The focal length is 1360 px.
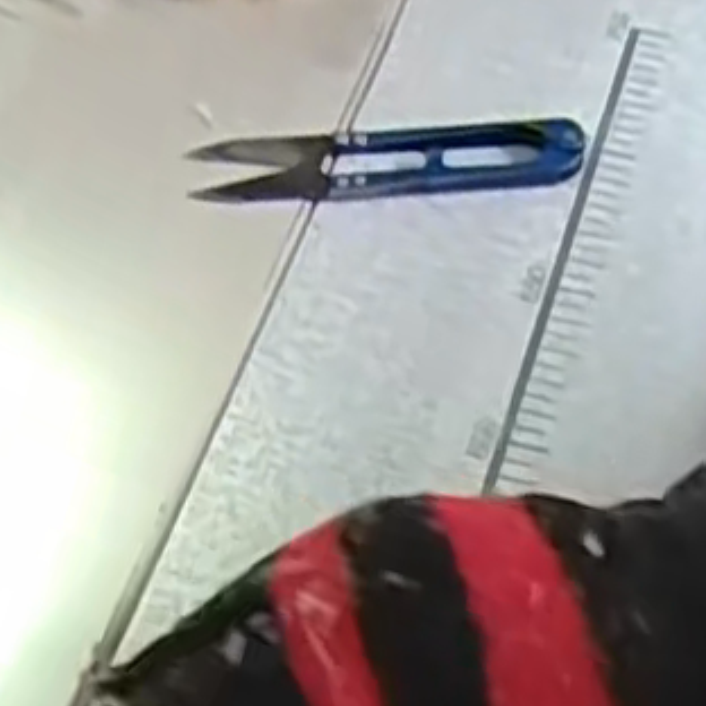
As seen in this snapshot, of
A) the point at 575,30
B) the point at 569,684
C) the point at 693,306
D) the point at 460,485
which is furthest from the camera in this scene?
the point at 575,30

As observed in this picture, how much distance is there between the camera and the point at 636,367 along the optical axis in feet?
1.139

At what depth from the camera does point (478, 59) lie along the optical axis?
1.343ft

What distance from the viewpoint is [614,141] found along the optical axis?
39.1 cm

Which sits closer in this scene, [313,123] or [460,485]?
[460,485]

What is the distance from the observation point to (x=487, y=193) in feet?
1.249

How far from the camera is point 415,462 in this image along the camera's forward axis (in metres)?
0.332

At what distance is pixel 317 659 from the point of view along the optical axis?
0.216 m

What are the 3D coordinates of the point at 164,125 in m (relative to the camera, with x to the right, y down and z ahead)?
(-0.055, -0.065, 0.410)

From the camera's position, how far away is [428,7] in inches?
16.72

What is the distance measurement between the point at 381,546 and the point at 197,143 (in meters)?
0.201

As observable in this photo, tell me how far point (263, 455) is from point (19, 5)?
7.35 inches

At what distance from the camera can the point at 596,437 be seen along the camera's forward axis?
333 mm

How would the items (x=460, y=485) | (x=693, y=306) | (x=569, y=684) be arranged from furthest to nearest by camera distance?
(x=693, y=306)
(x=460, y=485)
(x=569, y=684)

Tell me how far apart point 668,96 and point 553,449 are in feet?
0.411

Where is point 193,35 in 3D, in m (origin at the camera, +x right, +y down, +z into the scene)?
(-0.048, -0.094, 0.429)

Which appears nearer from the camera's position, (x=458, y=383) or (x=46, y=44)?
(x=458, y=383)

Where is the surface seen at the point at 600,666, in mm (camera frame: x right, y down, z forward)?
(39, 50, 211)

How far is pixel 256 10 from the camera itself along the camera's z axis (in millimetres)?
431

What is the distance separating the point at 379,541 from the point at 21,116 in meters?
0.243

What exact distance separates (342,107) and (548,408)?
0.373 ft

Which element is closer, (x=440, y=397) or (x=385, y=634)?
(x=385, y=634)
